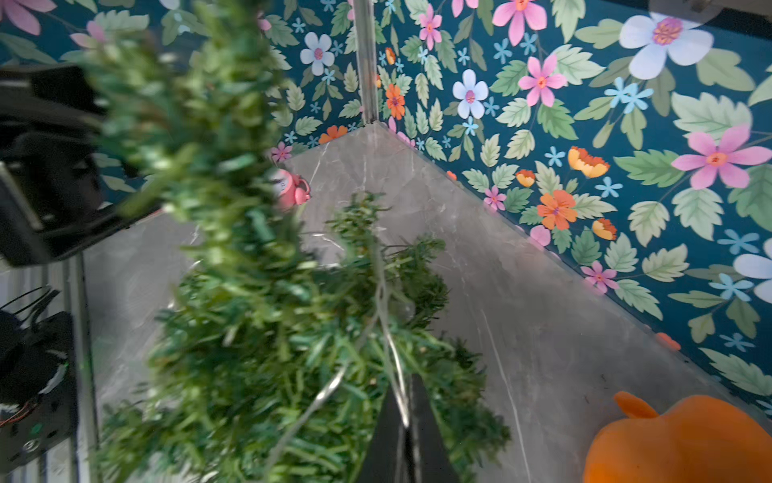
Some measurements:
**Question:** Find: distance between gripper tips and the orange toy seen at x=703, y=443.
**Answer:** 16.9 inches

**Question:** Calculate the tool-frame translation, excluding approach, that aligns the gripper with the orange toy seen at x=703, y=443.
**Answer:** 13.3 inches to the right, 9.4 inches down

